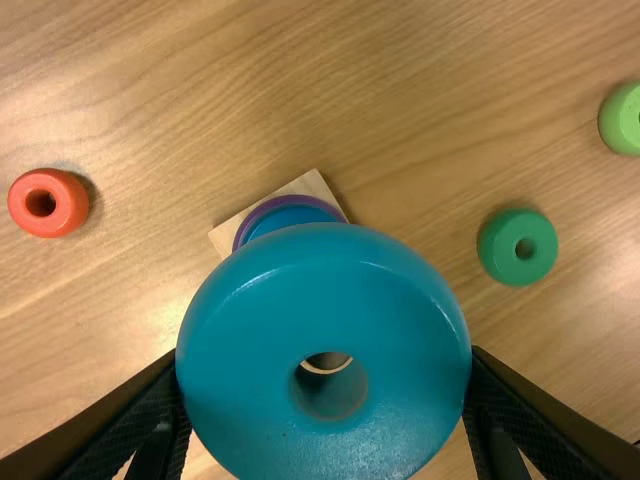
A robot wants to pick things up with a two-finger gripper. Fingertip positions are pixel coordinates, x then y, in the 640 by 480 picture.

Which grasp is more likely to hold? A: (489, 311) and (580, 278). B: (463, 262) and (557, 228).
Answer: B

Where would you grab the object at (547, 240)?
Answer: [[499, 295], [523, 196]]

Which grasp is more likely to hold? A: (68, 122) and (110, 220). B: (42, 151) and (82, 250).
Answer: B

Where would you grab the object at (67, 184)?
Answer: [[51, 153], [61, 253]]

